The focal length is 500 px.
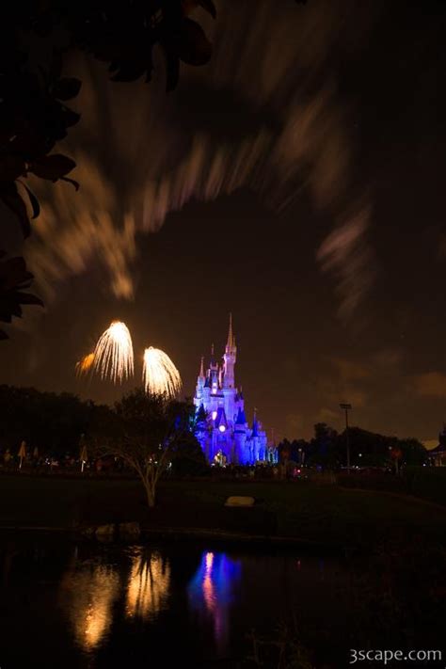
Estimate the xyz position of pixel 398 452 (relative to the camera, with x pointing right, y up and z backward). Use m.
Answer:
(19.66, -13.18, -55.91)

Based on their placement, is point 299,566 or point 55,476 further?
point 55,476

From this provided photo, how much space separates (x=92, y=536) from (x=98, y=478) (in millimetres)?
28756

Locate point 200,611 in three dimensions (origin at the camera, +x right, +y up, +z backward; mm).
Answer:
(-660, -8258, -14898)

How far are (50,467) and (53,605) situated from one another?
165 feet

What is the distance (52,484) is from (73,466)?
85.4 ft

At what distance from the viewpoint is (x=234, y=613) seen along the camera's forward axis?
48.4 ft

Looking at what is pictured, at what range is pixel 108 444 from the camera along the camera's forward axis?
3453 cm

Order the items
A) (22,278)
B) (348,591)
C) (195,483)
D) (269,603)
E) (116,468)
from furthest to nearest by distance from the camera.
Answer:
(116,468) > (195,483) > (269,603) > (348,591) > (22,278)

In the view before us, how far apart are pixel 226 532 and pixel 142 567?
28.1ft

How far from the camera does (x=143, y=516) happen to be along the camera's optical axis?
1137 inches

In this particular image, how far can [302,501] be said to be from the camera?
3688 centimetres

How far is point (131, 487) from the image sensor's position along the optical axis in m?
43.2

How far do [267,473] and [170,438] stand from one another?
37469 mm

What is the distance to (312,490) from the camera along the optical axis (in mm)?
45375

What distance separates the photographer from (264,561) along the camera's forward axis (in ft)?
72.3

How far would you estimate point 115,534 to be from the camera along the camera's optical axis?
2562 centimetres

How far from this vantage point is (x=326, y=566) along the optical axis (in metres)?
21.0

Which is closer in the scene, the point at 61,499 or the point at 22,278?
the point at 22,278

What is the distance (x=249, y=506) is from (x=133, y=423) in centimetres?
1042

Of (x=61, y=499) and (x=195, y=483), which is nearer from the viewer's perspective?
(x=61, y=499)

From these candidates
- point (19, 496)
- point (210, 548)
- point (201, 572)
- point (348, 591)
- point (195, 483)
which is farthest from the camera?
point (195, 483)

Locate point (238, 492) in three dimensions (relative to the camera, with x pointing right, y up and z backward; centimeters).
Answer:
(133, -1355, -4278)
